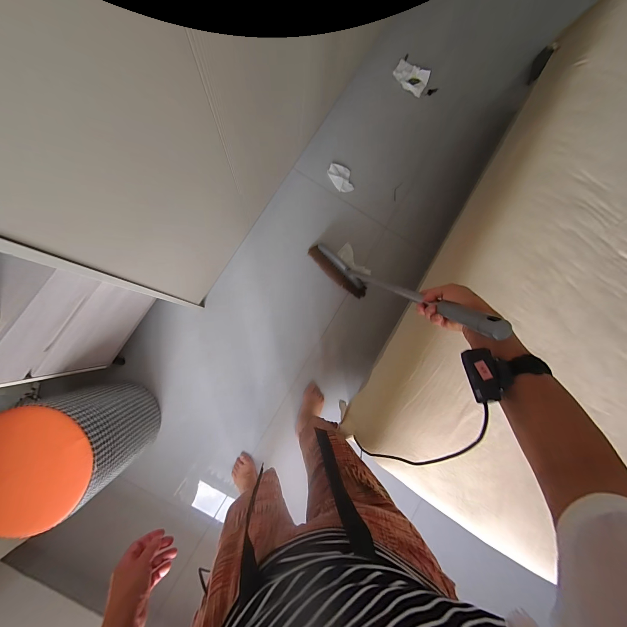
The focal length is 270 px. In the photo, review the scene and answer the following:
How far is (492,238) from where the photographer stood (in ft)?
2.66

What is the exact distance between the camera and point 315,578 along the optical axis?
278 millimetres

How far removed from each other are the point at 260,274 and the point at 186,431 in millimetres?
807

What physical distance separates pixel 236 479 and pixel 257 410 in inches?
11.01

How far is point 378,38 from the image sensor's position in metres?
1.31

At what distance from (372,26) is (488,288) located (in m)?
1.38

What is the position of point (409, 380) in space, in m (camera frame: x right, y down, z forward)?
(0.261, 0.183, 0.743)

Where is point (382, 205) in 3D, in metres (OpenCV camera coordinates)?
(0.335, -0.527, 1.332)

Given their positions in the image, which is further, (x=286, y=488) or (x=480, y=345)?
(x=286, y=488)

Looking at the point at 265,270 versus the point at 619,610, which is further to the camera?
the point at 265,270

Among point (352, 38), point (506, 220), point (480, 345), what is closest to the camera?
point (480, 345)

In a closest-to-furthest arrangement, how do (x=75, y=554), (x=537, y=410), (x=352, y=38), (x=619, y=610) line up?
(x=619, y=610)
(x=537, y=410)
(x=75, y=554)
(x=352, y=38)

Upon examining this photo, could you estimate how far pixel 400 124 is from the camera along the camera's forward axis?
146.3 cm

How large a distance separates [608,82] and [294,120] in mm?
1096

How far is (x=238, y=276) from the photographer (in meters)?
1.20

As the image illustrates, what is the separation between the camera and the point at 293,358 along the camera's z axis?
1215 mm

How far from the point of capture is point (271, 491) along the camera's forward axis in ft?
2.42

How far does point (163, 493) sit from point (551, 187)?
185.3 cm

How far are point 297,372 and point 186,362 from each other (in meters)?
0.51

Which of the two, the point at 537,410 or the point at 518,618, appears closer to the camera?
the point at 518,618

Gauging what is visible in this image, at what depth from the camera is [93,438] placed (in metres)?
0.75

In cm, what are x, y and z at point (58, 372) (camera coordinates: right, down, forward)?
(-76.0, 17.5, 81.4)

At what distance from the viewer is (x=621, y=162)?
3.140ft
